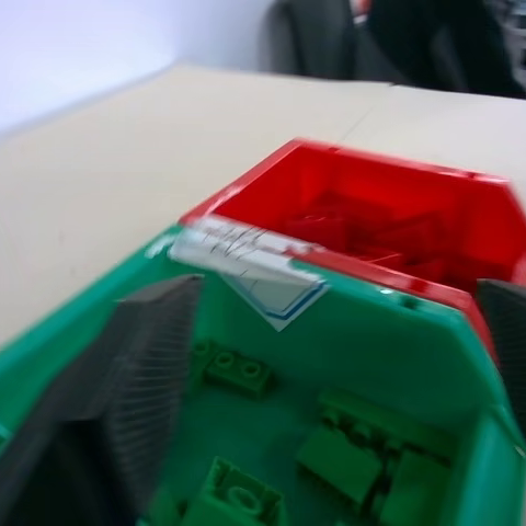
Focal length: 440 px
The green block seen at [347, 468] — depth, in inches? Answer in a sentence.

From where the picture was taken, the green block seen at [347, 468] is about 6.9 in away.

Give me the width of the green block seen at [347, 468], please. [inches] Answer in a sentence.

Side to side, the width of the green block seen at [347, 468] is about 0.8 in.

